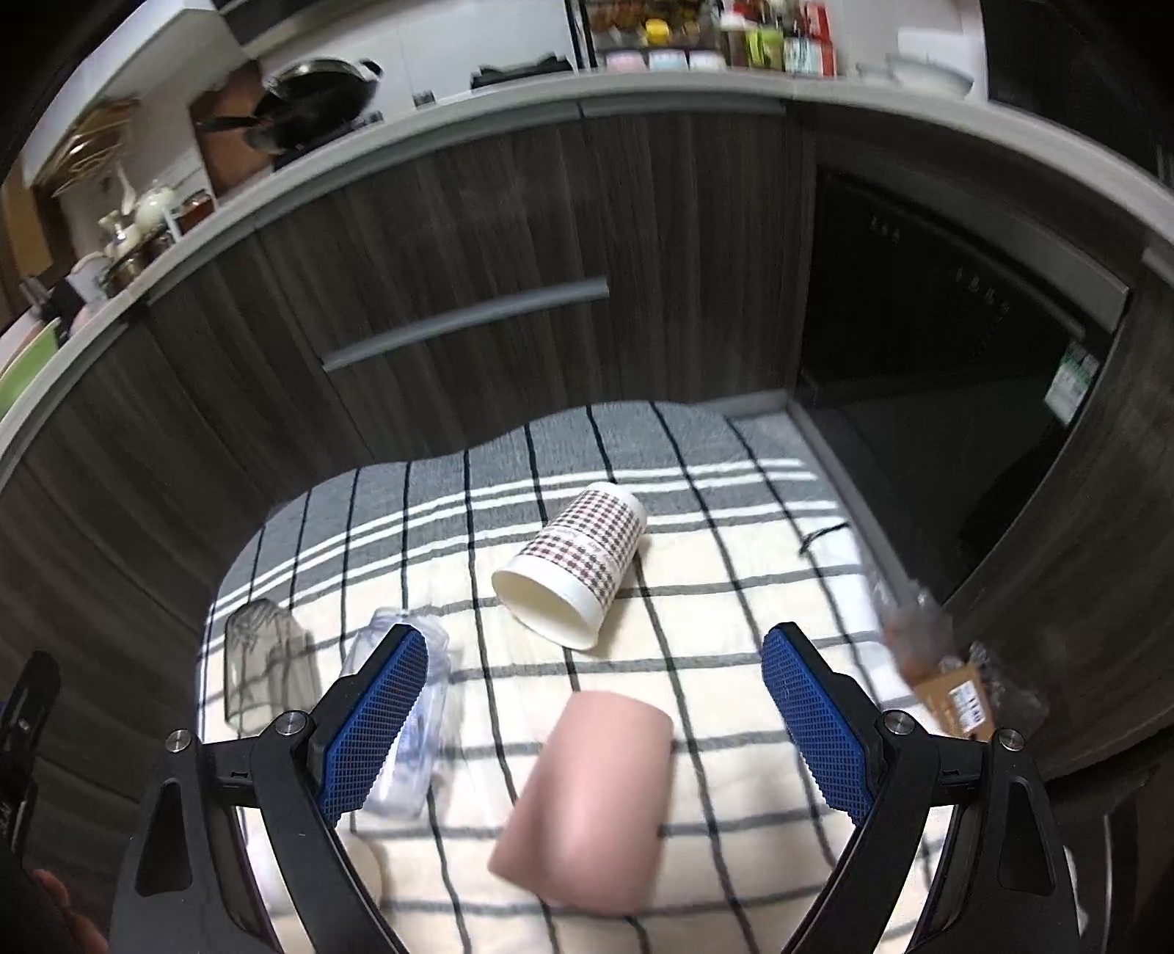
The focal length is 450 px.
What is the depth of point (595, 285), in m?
0.77
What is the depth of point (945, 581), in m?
0.55
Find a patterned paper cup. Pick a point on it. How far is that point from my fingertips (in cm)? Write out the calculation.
Where the fingertips would meet: at (598, 628), depth: about 12.9 cm
Patterned paper cup: at (573, 566), depth: about 25.1 cm
Ahead = object depth - fingertip depth = 25.1 - 12.9 = 12.2 cm
Right of the fingertips: about -1.3 cm
Down from the fingertips: about -0.2 cm
Total distance = sqrt(ahead^2 + right^2 + down^2) = sqrt(12.2^2 + (-1.3)^2 + (-0.2)^2) = 12.3 cm
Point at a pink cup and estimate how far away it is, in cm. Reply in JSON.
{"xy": [588, 800], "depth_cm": 16.7}
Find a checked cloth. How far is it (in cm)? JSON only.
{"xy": [734, 588], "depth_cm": 29.5}
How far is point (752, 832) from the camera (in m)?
0.19
